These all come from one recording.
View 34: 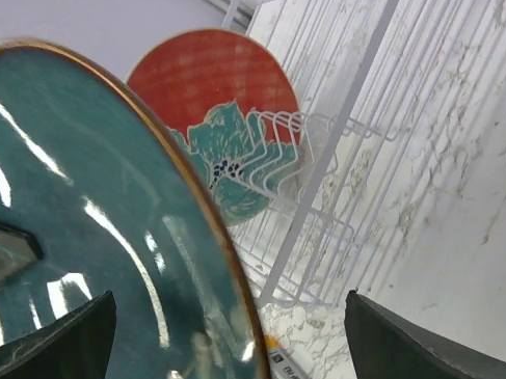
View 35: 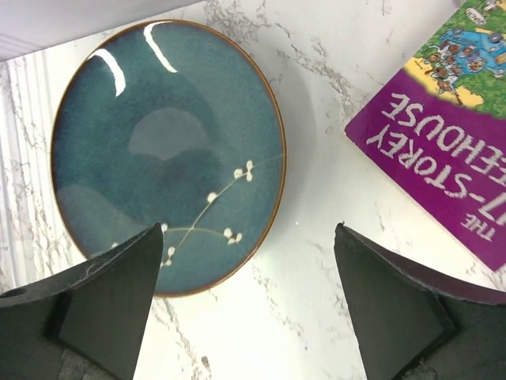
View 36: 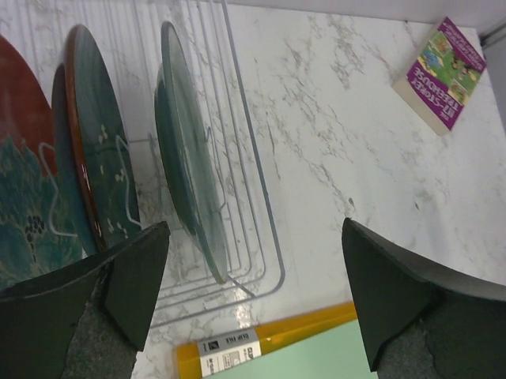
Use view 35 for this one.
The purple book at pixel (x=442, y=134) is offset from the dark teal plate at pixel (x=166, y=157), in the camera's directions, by 193 millimetres right, 6 millimetres up and 77 millimetres back.
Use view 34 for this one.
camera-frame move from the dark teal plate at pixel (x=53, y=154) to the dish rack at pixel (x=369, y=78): 215 millimetres right, 151 millimetres up and 297 millimetres forward
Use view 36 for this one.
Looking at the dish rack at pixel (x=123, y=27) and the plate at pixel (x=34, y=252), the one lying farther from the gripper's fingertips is the dish rack.
